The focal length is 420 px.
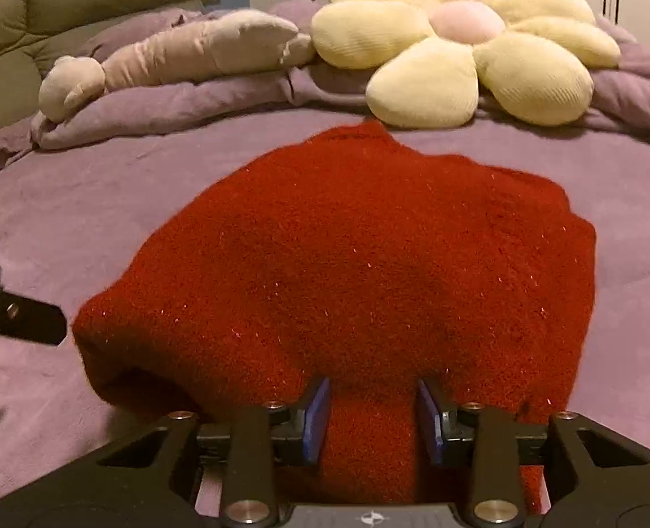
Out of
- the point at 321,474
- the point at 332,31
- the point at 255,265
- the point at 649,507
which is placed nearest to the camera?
the point at 649,507

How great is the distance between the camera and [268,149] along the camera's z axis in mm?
556

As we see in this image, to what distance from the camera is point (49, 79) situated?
28.79 inches

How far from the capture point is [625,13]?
131.1cm

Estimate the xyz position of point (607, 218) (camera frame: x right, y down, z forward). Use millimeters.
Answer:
(262, -47, 328)

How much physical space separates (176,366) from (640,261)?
0.334m

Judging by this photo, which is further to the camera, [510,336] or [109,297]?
[109,297]

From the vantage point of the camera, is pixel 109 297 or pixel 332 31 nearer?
pixel 109 297

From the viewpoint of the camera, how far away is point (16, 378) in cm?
24.7

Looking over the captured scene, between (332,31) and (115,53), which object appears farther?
(115,53)

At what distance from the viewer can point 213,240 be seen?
0.582 feet

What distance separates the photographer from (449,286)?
0.149m

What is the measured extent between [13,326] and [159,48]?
783mm

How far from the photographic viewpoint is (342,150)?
25.5cm

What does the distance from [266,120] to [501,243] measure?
1.876 feet

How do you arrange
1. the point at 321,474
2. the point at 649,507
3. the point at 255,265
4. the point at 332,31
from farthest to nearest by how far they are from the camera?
the point at 332,31 > the point at 255,265 > the point at 321,474 > the point at 649,507

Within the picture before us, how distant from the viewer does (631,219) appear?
320mm

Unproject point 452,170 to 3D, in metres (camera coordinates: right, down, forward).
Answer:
(0.077, -0.058, 0.245)

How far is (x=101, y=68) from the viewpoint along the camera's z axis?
75.3cm

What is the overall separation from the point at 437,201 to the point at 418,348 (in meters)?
0.087

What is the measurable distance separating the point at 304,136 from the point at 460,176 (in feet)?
1.274

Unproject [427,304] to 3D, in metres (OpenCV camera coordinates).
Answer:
(0.037, 0.015, 0.147)

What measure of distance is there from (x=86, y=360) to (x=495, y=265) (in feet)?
0.638
